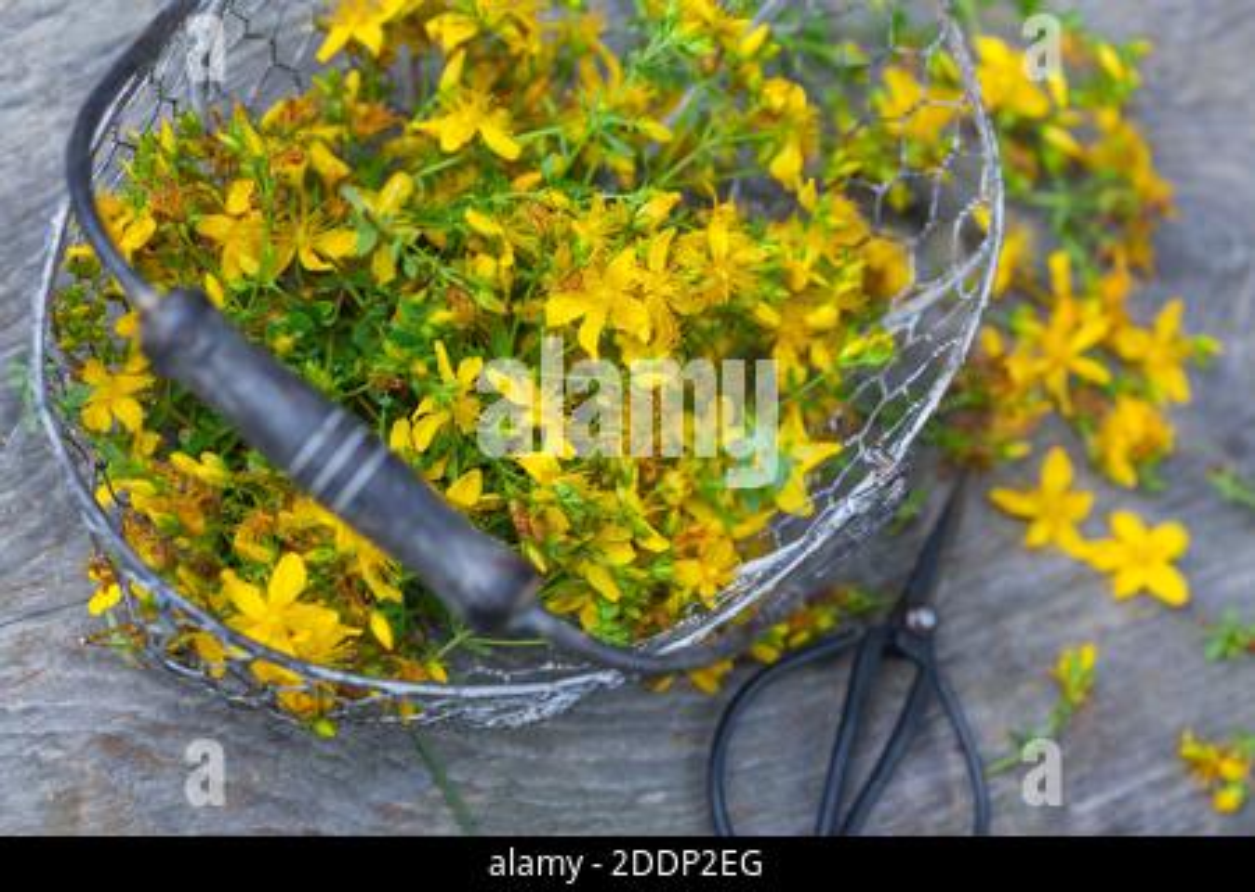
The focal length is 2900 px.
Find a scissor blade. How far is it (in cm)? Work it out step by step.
Pixel: (932, 553)
Opposite edges: (902, 614), (966, 475)
Apparent span = sqrt((966 - 902)^2 + (614 - 475)^2) = 153 px
Actual span ≈ 4.5 cm
Depth = focal length * actual span / apparent span = 2900 * 4.5 / 153 = 85.3 cm
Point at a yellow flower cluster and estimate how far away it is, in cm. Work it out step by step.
Pixel: (1111, 553)
Opposite edges: (994, 489), (1189, 586)
Apparent span = sqrt((1189 - 994)^2 + (586 - 489)^2) = 218 px
Actual span ≈ 6.6 cm
Depth = focal length * actual span / apparent span = 2900 * 6.6 / 218 = 87.8 cm
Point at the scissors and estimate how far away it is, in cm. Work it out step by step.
Pixel: (860, 689)
Opposite edges: (734, 834), (963, 480)
Apparent span = sqrt((963 - 734)^2 + (834 - 480)^2) = 422 px
Actual span ≈ 12.3 cm
Depth = focal length * actual span / apparent span = 2900 * 12.3 / 422 = 84.5 cm
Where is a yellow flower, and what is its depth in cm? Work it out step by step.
Pixel: (285, 614)
Opposite edges: (224, 572), (341, 650)
Apparent span = sqrt((341 - 224)^2 + (650 - 572)^2) = 141 px
Actual span ≈ 3.6 cm
Depth = focal length * actual span / apparent span = 2900 * 3.6 / 141 = 74.0 cm
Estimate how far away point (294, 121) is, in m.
0.771
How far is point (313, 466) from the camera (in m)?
0.676
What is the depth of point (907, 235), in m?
0.879
